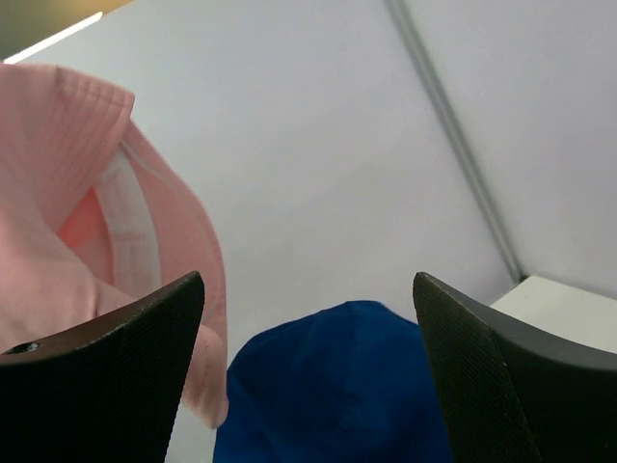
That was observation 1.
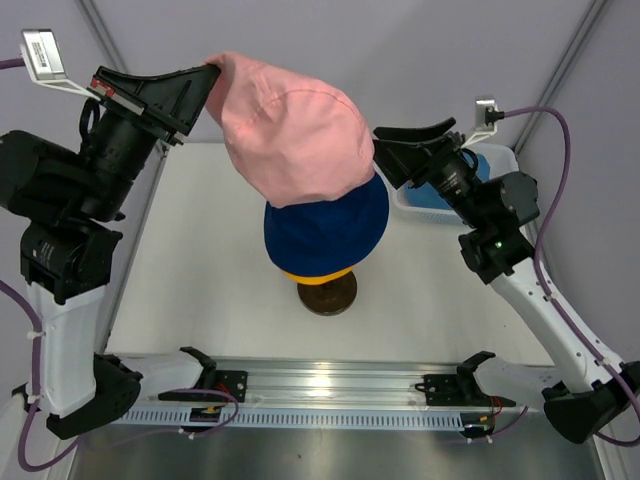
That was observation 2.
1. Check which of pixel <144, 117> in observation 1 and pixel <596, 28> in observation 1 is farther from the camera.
Pixel <144, 117> in observation 1.
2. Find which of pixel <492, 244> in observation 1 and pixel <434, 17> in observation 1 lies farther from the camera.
Pixel <492, 244> in observation 1.
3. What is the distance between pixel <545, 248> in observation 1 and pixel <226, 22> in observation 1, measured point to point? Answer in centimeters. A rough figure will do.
About 82 centimetres.
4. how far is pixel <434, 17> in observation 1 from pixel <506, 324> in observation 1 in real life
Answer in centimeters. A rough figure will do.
About 79 centimetres.
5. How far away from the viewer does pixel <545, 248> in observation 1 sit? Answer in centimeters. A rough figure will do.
About 83 centimetres.
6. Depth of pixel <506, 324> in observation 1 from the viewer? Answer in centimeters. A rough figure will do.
About 9 centimetres.
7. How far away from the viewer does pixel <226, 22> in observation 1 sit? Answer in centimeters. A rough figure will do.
About 72 centimetres.
